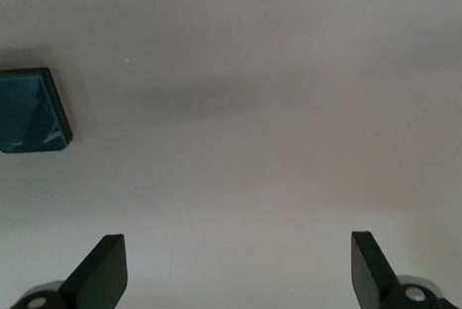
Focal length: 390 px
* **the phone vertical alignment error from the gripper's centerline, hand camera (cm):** 2.9 up
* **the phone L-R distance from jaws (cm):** 21.5 to the left
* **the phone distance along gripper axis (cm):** 19.8
